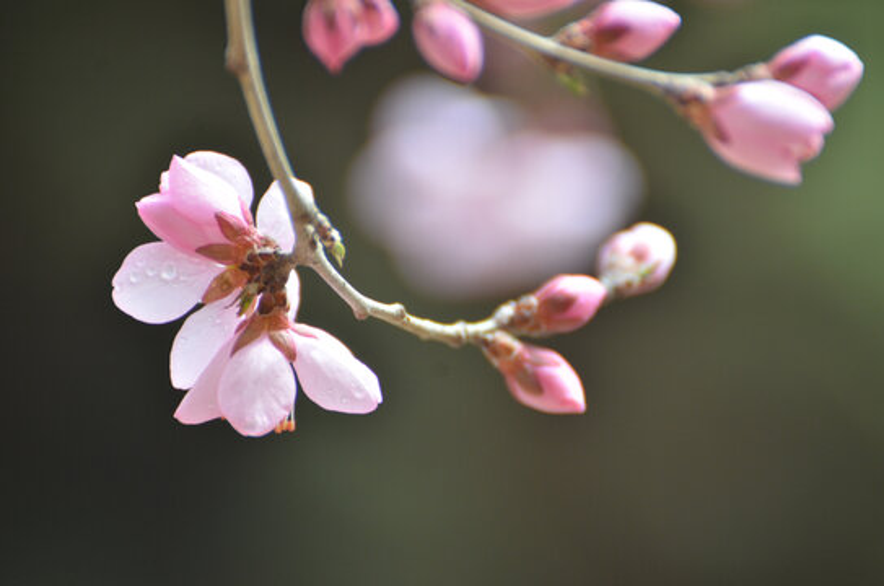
Prompt: Distance of the unopened bud at (536, 376) from the lens? Give it in centimeters.
Response: 16.9

Prompt: Distance of the spot at (288, 332) from the lens? Give it in centimeters.
Response: 15.5

Prompt: Distance of the flower bud at (764, 127) from the lens? Give it in centimeters.
Response: 15.7

Prompt: Distance of the flower petal at (160, 282) from the lens? Give it in centimeters.
Response: 15.5

